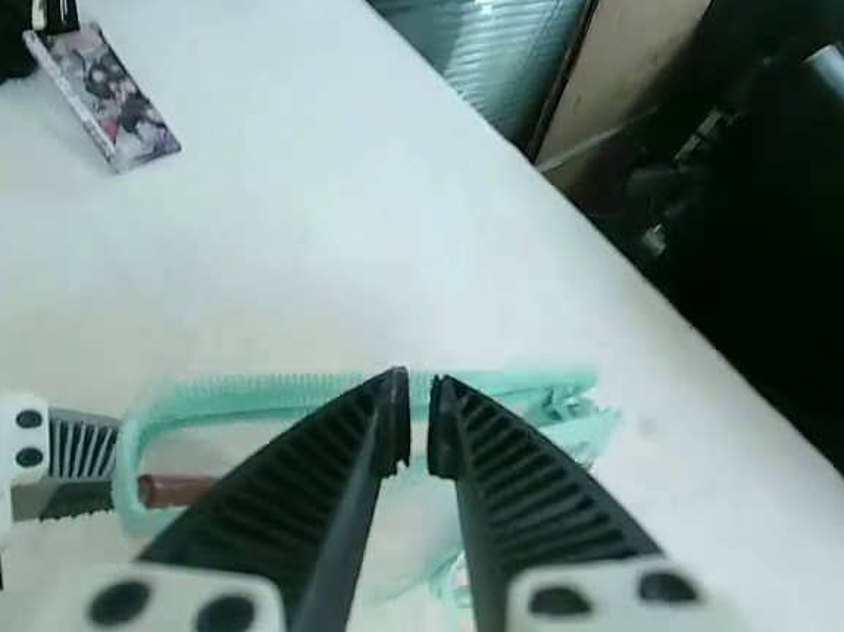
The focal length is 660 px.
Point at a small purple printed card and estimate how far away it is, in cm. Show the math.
Location: (105, 94)
Opposite edges: (63, 35), (149, 161)
Apparent size = √((149 - 63)² + (161 - 35)²) = 153 px
True size ≈ 9.2 cm
Distance = focal length × true size / apparent size = 660 × 9.2 / 153 = 39.7 cm
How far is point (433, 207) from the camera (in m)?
0.49
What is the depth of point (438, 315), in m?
0.44
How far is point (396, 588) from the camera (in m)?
0.33
